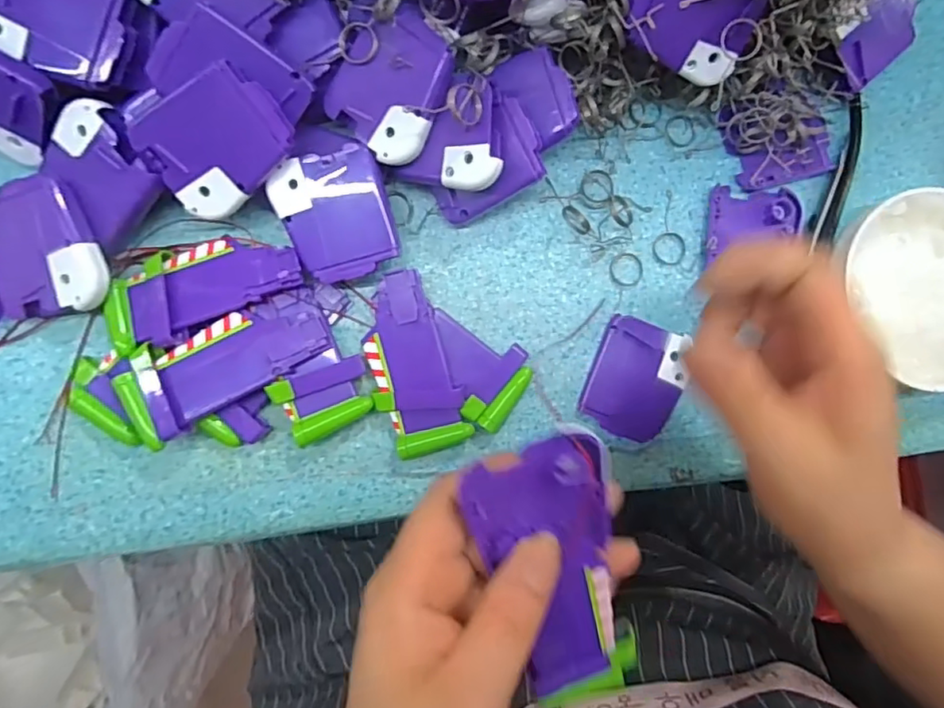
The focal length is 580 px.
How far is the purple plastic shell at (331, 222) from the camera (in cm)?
28.3
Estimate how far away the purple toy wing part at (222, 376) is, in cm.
27.5
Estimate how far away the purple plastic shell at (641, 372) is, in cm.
31.1
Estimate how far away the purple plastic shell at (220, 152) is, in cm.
26.1
